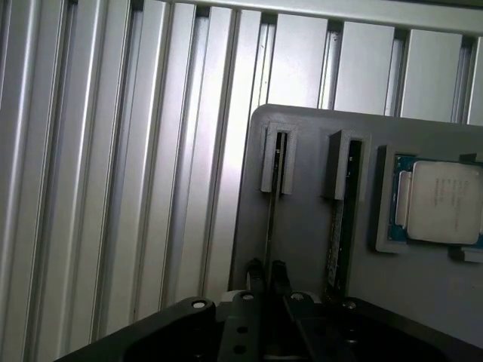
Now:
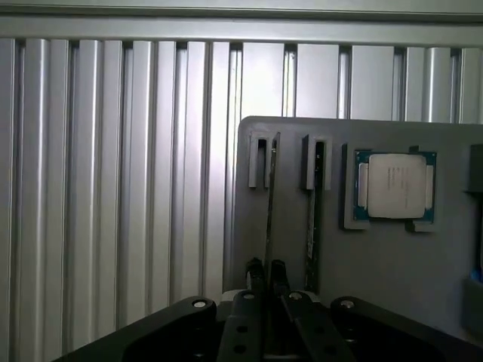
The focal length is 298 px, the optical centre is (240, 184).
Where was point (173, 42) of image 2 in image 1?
[193, 6]
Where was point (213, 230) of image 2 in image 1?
[221, 237]
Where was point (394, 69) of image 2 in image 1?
[457, 63]
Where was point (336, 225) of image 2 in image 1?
[365, 245]
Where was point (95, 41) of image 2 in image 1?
out of view
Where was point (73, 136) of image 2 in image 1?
[63, 109]
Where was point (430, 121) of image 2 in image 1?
out of view
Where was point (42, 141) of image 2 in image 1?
[25, 112]
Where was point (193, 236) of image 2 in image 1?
[196, 241]
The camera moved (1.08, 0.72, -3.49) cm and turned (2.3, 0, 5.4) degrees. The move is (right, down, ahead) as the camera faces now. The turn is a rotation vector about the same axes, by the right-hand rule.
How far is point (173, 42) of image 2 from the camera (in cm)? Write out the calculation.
In image 1: (193, 6)
Lens distortion: small
With the camera's turn undone = (193, 6) rotated by (-2.3, 0, -5.4) degrees = (178, 27)
Parallax in y = 27 - 42 = -15 px
Pixels from centre = 27 - 184 = -157 px
Depth = (focal length * move down - pixels from centre * move ahead) / parallax = (298 * 0.72 - (-157) * (-3.49)) / (-15) = (214.56 - 547.93) / (-15) = -333.37 / (-15) = 22.2 cm
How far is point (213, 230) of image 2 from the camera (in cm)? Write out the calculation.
In image 1: (221, 237)
Lens distortion: small
With the camera's turn undone = (221, 237) rotated by (-2.3, 0, -5.4) degrees = (227, 251)
Parallax in y = 251 - 230 = 21 px
Pixels from centre = 251 - 184 = 67 px
Depth = (focal length * move down - pixels from centre * move ahead) / parallax = (298 * 0.72 - 67 * (-3.49)) / 21 = (214.56 - (-233.83)) / 21 = 448.39 / 21 = 21.4 cm
